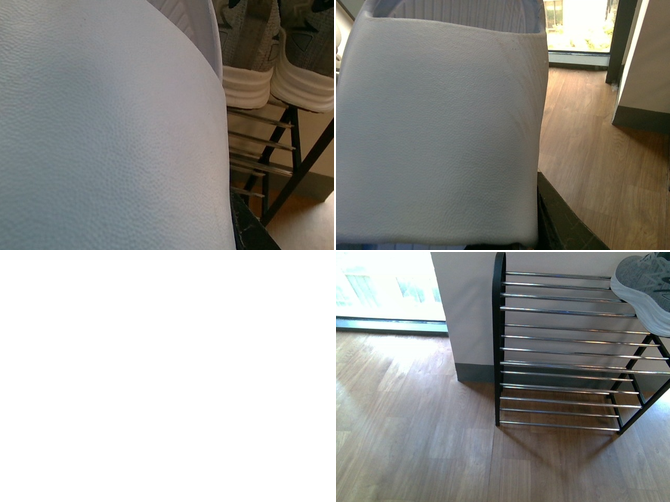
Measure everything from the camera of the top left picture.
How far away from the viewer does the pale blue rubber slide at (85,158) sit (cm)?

5.9 cm.

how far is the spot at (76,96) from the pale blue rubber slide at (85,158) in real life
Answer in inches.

I get 0.5 in.

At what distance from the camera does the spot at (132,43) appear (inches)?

Maybe 2.8 in.

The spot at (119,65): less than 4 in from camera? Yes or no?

Yes

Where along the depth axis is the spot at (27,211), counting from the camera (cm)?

Depth: 5.7 cm.

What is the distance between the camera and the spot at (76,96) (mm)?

It's 62 mm away.

